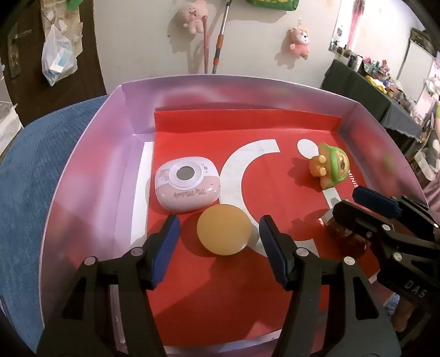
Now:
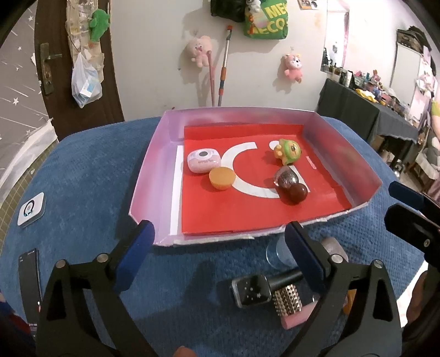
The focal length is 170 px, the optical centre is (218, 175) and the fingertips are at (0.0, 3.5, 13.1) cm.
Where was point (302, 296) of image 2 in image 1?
out of view
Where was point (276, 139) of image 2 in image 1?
[307, 138]
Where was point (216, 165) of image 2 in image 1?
[211, 198]
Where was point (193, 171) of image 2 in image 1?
[166, 207]
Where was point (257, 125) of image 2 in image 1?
[278, 112]
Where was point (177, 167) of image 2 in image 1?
[140, 189]
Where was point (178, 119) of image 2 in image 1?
[144, 95]
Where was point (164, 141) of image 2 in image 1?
[123, 133]
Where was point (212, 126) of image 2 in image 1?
[204, 109]
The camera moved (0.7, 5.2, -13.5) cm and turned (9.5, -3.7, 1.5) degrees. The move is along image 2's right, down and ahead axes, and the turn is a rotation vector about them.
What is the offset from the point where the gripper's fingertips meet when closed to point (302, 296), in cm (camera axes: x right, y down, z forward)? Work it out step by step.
In image 1: out of view, so can't triangulate
Depth ~ 12.9 cm
Right of the camera ~ 9.0 cm
Down from the camera ~ 12.9 cm
Offset = (right, down, depth) - fingertips = (9.0, 12.9, 12.9) - (0.0, 3.5, 13.1) = (9.0, 9.4, -0.2) cm
Between the fingers? no
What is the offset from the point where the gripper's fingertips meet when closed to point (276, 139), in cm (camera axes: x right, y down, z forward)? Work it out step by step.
In image 1: (307, 138)
Lens distortion: too large to triangulate
Depth ~ 32.9 cm
Right of the camera ~ 11.9 cm
Down from the camera ~ -7.3 cm
Offset = (right, down, depth) - fingertips = (11.9, -7.3, 32.9) - (0.0, 3.5, 13.1) = (11.9, -10.8, 19.8) cm
Between the fingers? no
